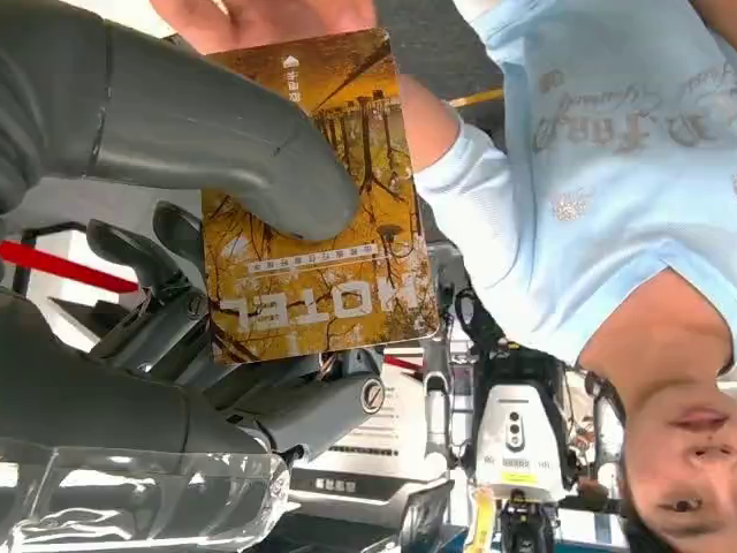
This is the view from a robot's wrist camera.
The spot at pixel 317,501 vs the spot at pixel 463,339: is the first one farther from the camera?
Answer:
Yes.
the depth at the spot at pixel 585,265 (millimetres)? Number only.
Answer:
614
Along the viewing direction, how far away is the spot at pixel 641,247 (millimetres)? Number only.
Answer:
587
